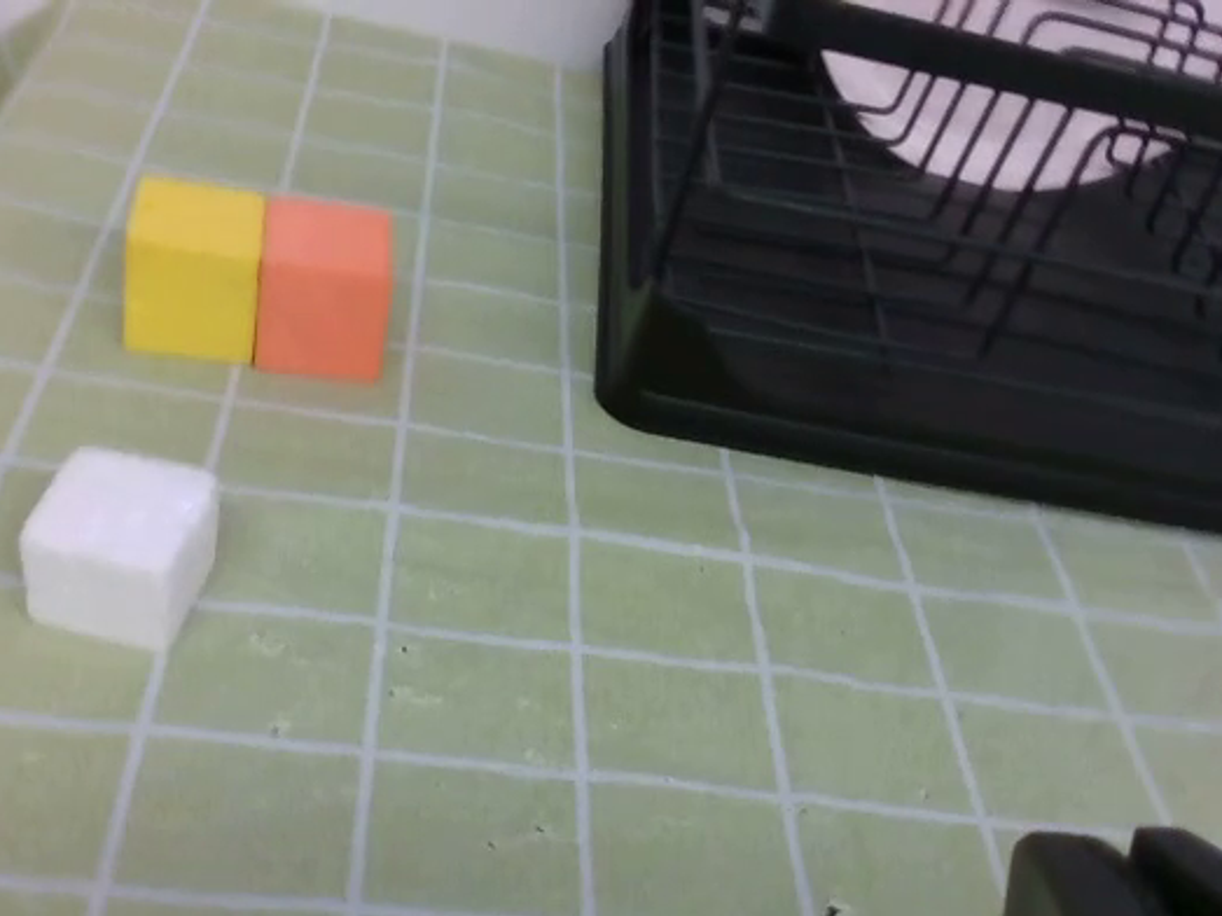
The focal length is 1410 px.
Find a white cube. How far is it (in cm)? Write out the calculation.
Position in the image: (120, 547)
Edge pixels: (25, 523), (211, 568)
Apparent span = √((211 - 25)² + (568 - 523)²) = 191 px
Real span ≈ 4.4 cm
Distance from the camera = focal length × real span / apparent span = 1410 × 4.4 / 191 = 32.5 cm
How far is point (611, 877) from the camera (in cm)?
30.7
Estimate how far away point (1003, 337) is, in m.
0.468
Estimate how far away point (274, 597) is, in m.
0.351
